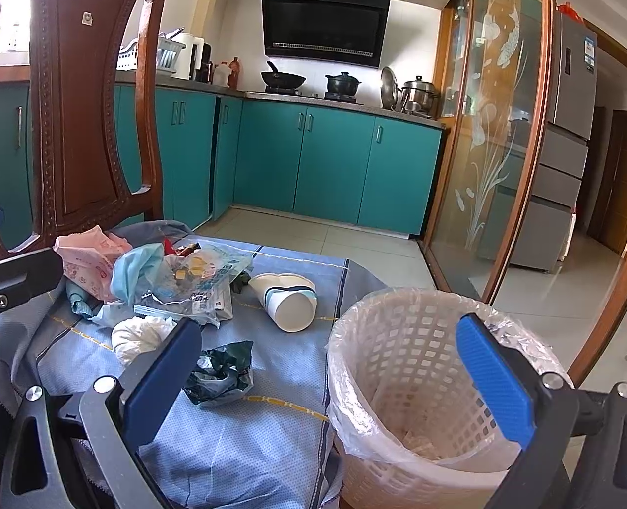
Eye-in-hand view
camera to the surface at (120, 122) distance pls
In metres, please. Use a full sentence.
Looking through the camera, the surface at (120, 122) is about 0.794 meters away.
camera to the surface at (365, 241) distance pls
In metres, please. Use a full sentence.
Looking through the camera, the surface at (365, 241) is about 1.845 meters away.
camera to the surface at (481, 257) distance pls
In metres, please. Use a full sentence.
Looking through the camera, the surface at (481, 257) is about 1.005 meters away.
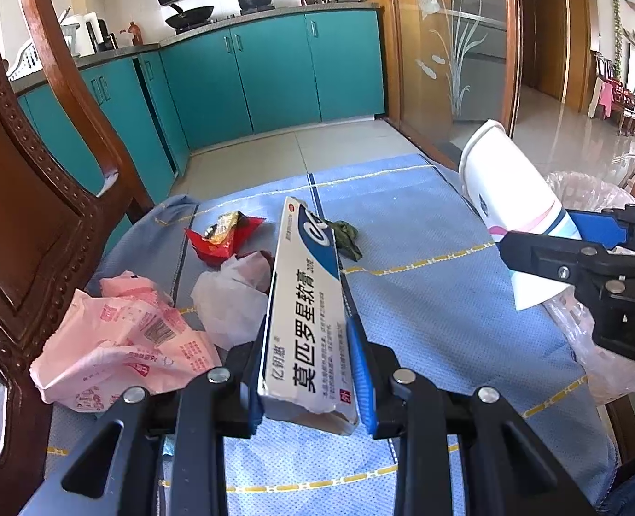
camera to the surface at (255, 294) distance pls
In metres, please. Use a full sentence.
Looking through the camera, the surface at (255, 294) is about 0.175 meters away.
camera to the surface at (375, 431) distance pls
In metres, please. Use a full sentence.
Looking through the camera, the surface at (375, 431) is about 0.067 meters away.
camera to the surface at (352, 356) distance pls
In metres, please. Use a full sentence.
Looking through the camera, the surface at (352, 356) is about 0.102 meters away.
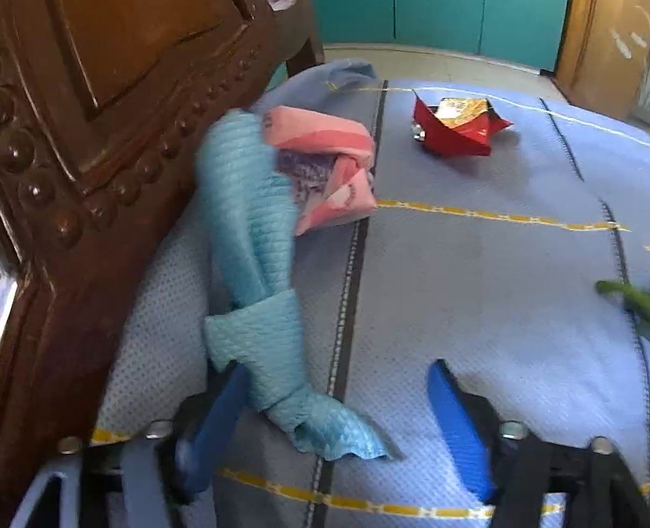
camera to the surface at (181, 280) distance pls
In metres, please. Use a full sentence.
Looking through the camera, the surface at (181, 280) is about 0.115 meters away.
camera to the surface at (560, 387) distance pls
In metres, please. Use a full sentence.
Looking through the camera, the surface at (560, 387) is about 0.115 meters away.
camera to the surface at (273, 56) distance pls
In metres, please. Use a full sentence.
Looking through the camera, the surface at (273, 56) is about 0.182 meters away.
